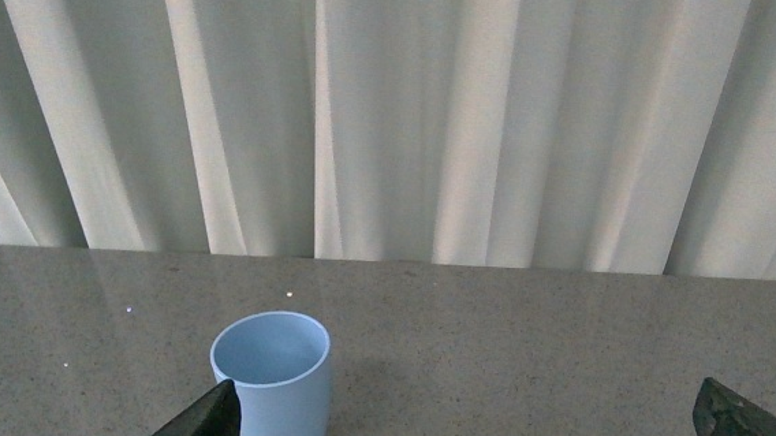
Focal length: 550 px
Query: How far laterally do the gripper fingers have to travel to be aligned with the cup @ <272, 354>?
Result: Left 11.4 cm
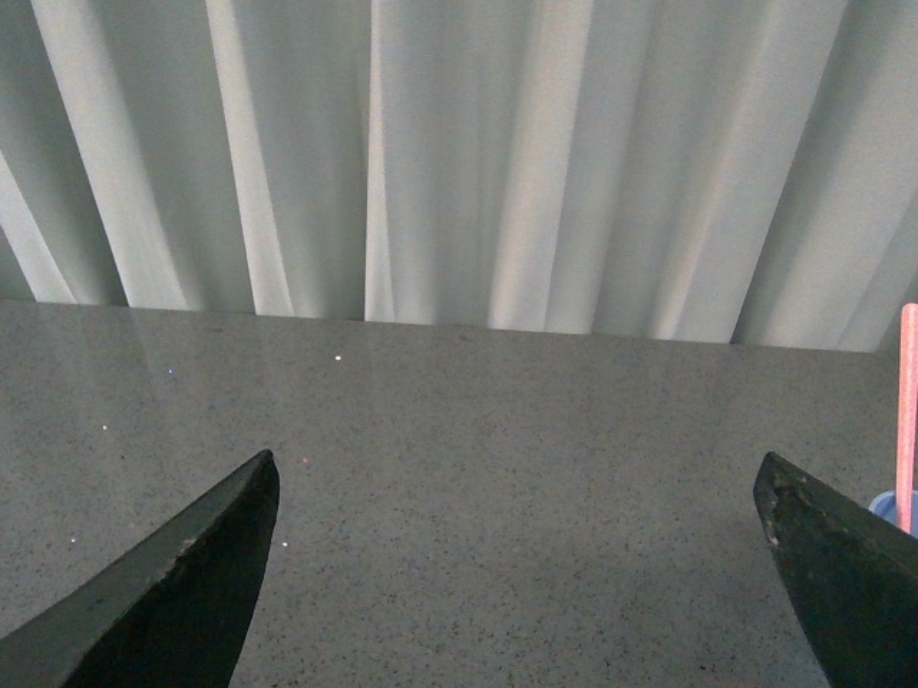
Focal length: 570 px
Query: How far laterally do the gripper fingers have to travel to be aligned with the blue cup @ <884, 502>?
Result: Right 25.5 cm
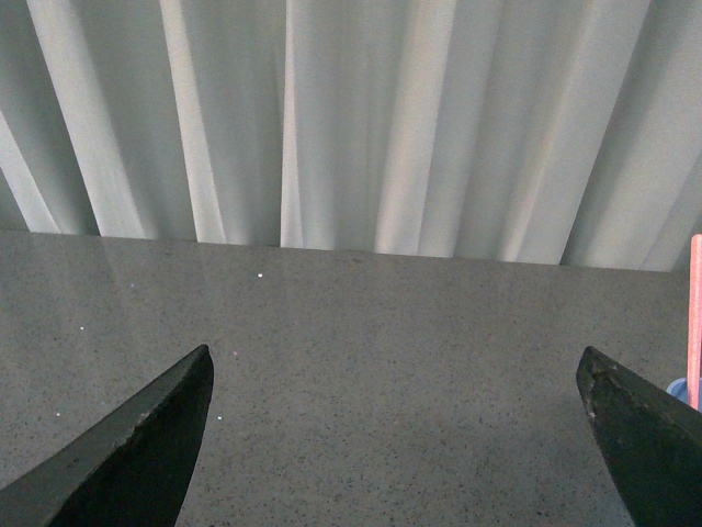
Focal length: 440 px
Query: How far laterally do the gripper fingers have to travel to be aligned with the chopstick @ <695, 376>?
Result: Right 25.7 cm
